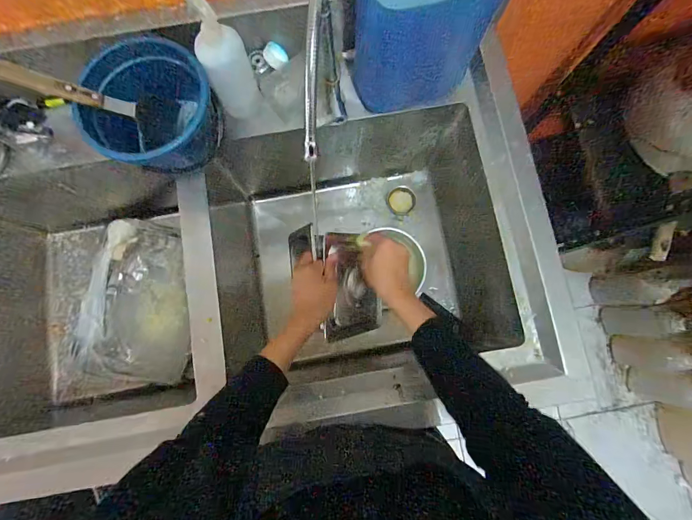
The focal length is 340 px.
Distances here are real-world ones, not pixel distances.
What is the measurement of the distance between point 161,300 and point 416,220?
710 millimetres

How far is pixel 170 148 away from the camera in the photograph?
1.911 ft

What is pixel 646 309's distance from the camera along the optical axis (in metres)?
1.194

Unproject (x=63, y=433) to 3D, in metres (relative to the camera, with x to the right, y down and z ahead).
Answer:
(-0.487, 0.299, 0.580)

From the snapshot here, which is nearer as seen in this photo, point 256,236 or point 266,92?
point 266,92

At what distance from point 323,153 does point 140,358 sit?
2.274 ft

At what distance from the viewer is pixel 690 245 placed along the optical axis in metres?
1.011

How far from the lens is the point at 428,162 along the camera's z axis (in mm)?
881

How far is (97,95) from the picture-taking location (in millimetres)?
495

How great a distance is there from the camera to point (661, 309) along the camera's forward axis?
1.125m

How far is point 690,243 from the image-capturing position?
1002 mm

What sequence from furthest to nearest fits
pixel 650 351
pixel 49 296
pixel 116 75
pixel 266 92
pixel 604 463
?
1. pixel 604 463
2. pixel 650 351
3. pixel 49 296
4. pixel 266 92
5. pixel 116 75

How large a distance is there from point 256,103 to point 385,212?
1.350 ft

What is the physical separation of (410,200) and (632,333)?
1.069m

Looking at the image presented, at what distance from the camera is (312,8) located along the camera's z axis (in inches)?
13.60

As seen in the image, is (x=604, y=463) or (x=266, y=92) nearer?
(x=266, y=92)

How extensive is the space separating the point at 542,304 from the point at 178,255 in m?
0.840

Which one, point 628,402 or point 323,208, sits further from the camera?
point 628,402

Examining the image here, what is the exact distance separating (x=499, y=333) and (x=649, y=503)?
1.271 meters

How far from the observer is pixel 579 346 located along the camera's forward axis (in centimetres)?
138.8

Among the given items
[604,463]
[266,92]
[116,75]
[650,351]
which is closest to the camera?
[116,75]

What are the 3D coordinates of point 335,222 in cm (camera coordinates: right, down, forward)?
(-2.7, -10.2, 91.3)

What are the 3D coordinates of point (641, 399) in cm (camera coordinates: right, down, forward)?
(108.3, 51.2, 123.4)
